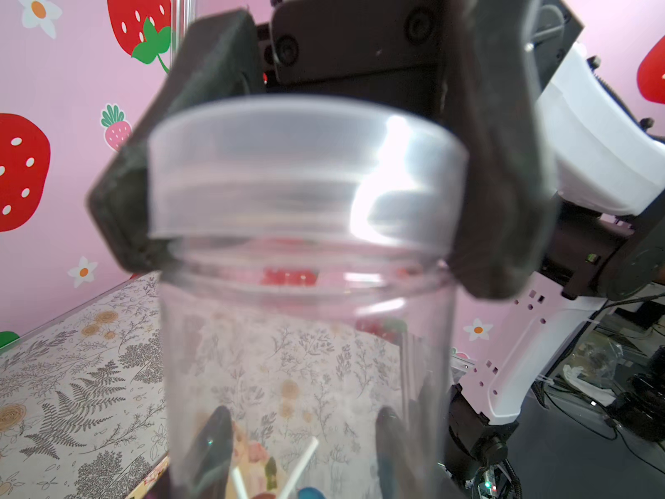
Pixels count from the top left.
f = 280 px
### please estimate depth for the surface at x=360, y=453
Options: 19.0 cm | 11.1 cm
11.1 cm

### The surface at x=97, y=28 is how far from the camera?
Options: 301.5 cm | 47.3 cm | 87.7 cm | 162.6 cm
47.3 cm

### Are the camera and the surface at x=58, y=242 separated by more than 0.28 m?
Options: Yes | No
Yes

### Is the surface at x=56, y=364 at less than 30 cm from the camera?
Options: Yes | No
No

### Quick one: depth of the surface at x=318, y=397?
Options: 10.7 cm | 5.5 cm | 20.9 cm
10.7 cm

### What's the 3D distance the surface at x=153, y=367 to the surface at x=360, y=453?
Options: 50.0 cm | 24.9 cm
50.0 cm

